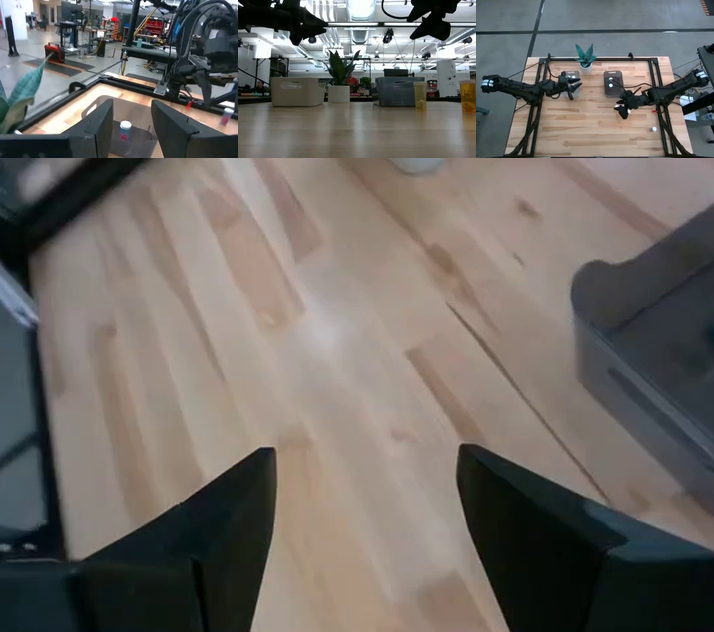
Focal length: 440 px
> How far must you still advance to be level with the grey tub near (692, 331)?
Roughly 14.0 centimetres.
